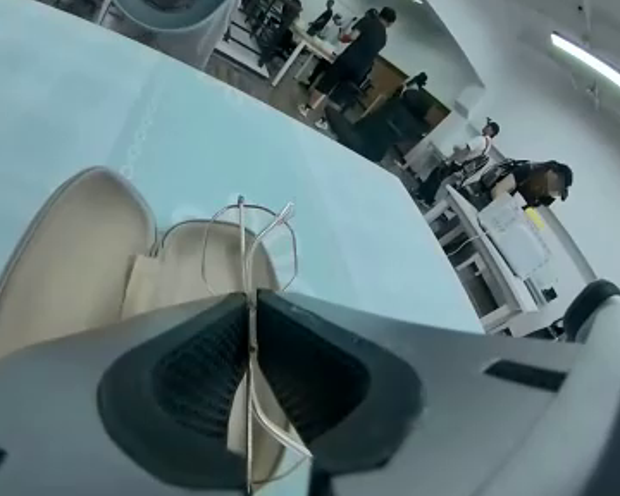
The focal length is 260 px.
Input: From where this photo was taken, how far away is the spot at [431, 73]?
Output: 4.424 m
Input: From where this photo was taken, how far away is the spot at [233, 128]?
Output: 0.344 m
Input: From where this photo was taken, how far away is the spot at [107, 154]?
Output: 0.182 m
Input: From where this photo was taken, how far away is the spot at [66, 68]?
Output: 0.166 m
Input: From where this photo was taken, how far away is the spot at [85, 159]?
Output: 0.163 m
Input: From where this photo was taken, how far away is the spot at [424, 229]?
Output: 0.675 m
